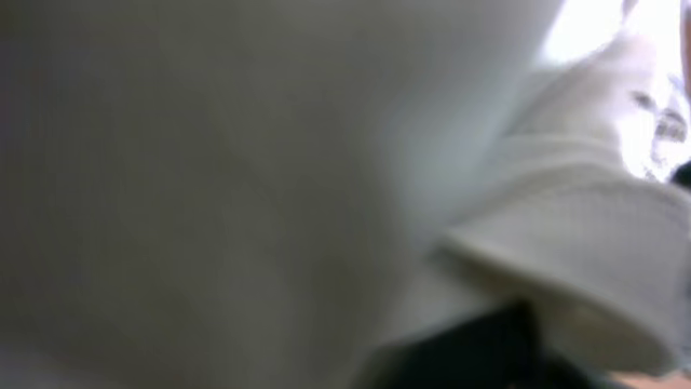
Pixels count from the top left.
From this vantage point, how far off is pixel (x=261, y=117)?
~72 millimetres.

What is the true 3D distance from pixel (x=160, y=259) to pixel (x=433, y=188)?
~75 millimetres.

From the camera's point of view, is pixel (x=306, y=212) more than 140 millimetres away? Answer yes or no.
No.

Between pixel (x=274, y=250) and pixel (x=168, y=235), how far is it?
~23 millimetres.

If you measured straight from pixel (x=306, y=212) to pixel (x=261, y=250) with a ruler, what would you get?
~14 millimetres.

the camera and pixel (x=261, y=250) more than 40 millimetres apart? Answer yes or no.
Yes.

How much distance separates the camera from pixel (x=433, y=188)?
~106 millimetres.

Pixel (x=274, y=250) is less than 40 millimetres from camera, true? Answer yes or no.
No.

